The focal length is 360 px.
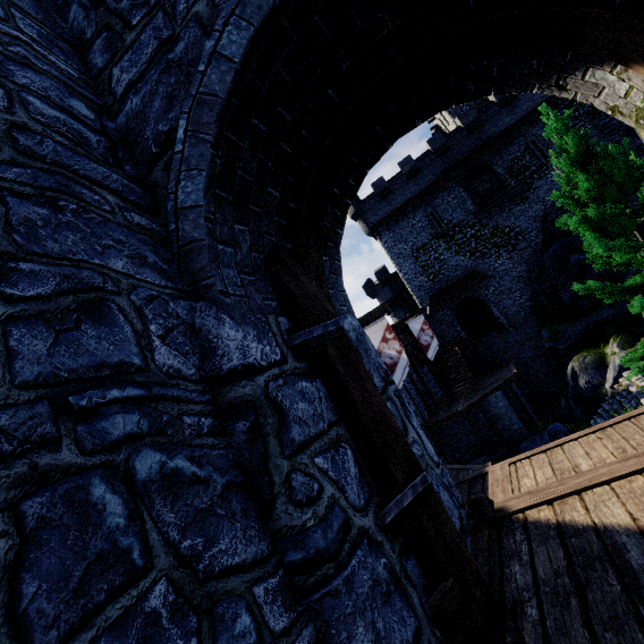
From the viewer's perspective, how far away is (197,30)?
2.20 m

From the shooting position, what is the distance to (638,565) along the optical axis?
213 centimetres

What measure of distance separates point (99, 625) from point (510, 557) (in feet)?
9.06

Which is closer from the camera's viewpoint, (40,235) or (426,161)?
(40,235)

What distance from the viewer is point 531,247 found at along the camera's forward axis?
29.6 meters

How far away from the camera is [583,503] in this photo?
2.93 metres

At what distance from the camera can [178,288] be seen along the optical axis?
2.08m

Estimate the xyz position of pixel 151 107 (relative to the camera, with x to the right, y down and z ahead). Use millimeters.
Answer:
(-1136, -1429, 2326)

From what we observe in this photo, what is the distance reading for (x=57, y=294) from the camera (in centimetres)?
148

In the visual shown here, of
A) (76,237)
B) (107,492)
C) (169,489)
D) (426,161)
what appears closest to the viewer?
(107,492)

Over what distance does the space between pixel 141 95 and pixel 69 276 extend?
1536mm

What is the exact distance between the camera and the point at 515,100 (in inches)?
1153

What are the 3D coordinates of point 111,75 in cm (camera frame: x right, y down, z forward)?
(-147, -172, 243)

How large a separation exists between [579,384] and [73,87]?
87.9ft

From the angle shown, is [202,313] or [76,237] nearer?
[76,237]

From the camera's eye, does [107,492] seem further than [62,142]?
No

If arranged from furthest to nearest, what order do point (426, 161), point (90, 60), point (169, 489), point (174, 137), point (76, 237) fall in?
point (426, 161) > point (90, 60) > point (174, 137) > point (76, 237) > point (169, 489)

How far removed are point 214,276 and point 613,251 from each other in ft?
31.9

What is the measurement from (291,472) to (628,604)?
185 cm

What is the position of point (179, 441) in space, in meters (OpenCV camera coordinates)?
(-0.63, 0.52, 1.60)

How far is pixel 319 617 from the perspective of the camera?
1668 millimetres

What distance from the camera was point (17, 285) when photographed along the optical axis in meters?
1.37

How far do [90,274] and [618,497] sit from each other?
377 cm
